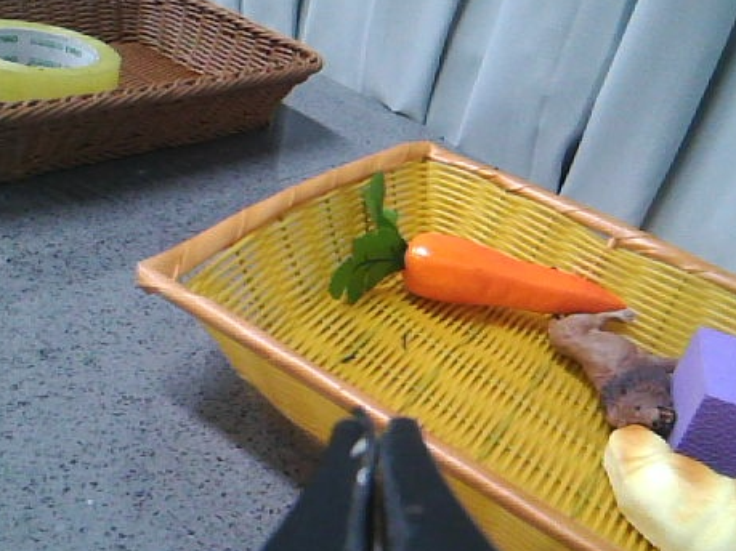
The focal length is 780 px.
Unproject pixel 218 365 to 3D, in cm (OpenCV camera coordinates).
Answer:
(-7.5, 4.6, 39.8)

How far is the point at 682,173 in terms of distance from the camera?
0.660m

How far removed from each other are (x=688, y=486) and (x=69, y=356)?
0.288 metres

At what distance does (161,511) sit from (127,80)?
433 millimetres

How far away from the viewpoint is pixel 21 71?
485mm

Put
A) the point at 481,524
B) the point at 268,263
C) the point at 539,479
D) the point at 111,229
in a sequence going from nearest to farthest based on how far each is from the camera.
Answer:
the point at 481,524 → the point at 539,479 → the point at 268,263 → the point at 111,229

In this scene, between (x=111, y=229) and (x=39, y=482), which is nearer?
(x=39, y=482)

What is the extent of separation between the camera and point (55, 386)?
0.360 metres

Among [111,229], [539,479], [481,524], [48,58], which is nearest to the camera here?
[481,524]

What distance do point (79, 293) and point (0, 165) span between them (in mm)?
111

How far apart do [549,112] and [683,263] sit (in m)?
0.239

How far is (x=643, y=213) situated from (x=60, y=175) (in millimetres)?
467

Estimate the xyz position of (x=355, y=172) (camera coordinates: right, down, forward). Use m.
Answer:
(-0.008, -0.064, 0.481)

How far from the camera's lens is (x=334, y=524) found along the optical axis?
84 millimetres

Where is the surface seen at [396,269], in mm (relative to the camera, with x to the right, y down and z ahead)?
(18, -3, 482)

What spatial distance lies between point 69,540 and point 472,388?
8.37 inches

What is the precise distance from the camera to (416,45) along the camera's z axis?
0.759m

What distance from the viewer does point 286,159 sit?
0.631m

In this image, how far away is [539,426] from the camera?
409mm

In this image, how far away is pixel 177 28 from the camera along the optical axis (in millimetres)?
725

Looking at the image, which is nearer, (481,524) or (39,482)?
(481,524)

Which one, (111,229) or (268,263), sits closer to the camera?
(268,263)

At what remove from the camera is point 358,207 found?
1.589ft
